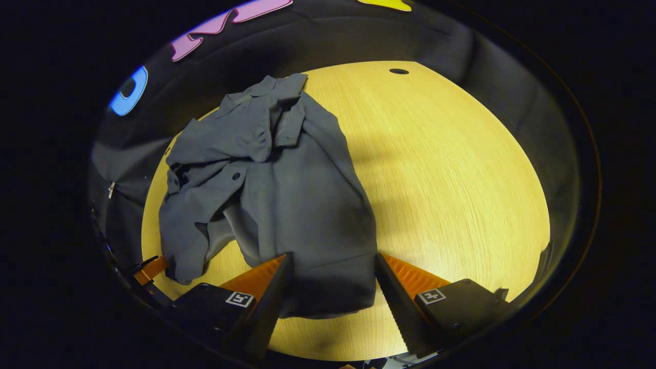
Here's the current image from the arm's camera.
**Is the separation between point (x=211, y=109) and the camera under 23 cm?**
no

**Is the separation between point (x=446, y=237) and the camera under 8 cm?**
no

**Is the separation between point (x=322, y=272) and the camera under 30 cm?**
yes

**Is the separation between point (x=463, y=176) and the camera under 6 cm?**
no

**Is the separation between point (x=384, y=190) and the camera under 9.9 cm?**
no

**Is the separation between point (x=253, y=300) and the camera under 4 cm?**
no

